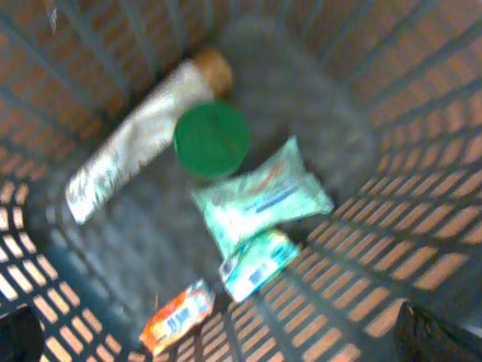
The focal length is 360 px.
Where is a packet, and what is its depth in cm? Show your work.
Location: (187, 310)
Edge pixels: (143, 344), (212, 290)
Apparent span = sqrt((212 - 143)^2 + (344 - 290)^2) = 88 px
True span: about 8.1 cm
Depth = focal length * true span / apparent span = 360 * 8.1 / 88 = 33.1 cm
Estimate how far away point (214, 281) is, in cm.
38.5
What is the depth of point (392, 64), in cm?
29.9
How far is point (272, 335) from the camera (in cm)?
25.1
